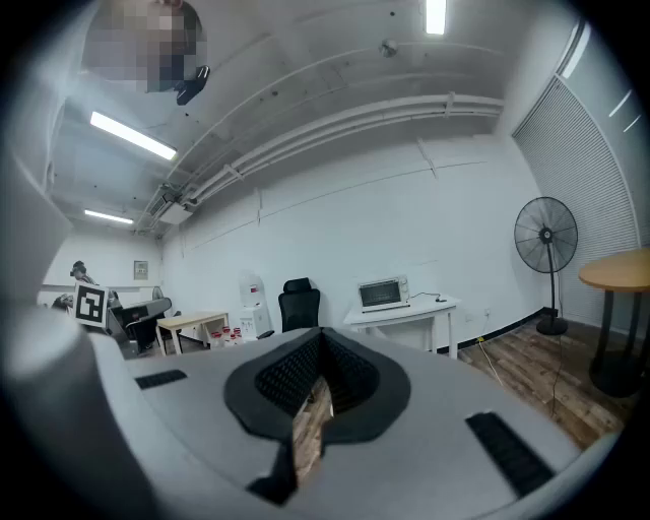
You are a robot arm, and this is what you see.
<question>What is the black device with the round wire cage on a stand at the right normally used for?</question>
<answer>Circulating air to cool a room</answer>
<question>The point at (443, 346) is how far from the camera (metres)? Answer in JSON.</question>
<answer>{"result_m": 1.29}</answer>
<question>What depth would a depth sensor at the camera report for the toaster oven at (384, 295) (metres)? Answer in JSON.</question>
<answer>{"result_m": 1.17}</answer>
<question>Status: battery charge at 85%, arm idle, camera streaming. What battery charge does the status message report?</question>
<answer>The reported battery charge is 85%.</answer>
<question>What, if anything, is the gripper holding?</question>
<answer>Nothing</answer>
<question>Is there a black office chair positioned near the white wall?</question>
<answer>Yes, a black office chair stands near the white wall.</answer>
